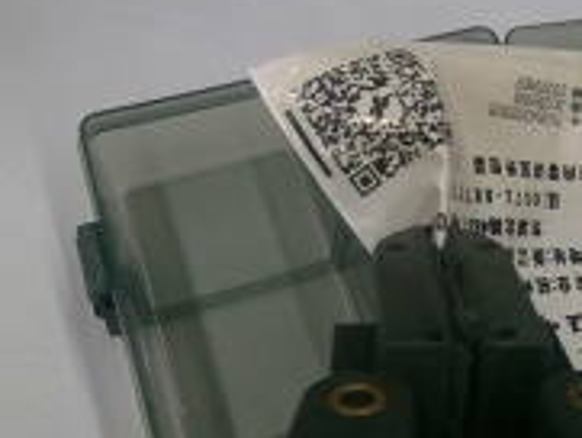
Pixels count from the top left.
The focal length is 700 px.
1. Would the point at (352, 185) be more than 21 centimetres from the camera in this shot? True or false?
false
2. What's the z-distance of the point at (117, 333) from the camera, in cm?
21.4
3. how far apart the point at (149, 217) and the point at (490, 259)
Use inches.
6.3
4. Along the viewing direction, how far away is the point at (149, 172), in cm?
24.3
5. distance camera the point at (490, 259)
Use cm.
9.3
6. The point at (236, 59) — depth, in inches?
10.4
